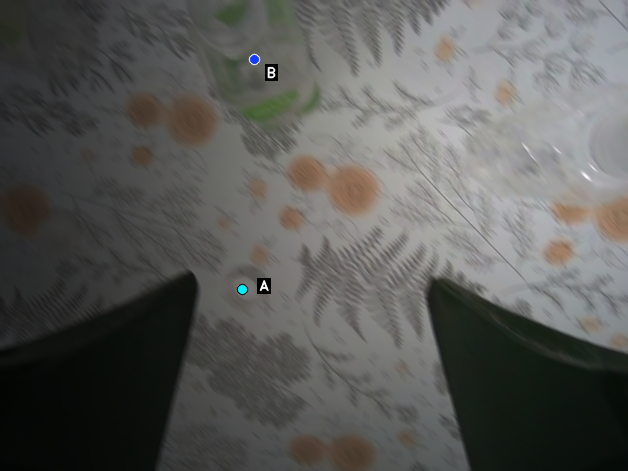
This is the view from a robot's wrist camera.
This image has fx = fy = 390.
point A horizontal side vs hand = Left
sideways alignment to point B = Left: 29mm
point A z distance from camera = 337mm
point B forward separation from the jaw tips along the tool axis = 107mm
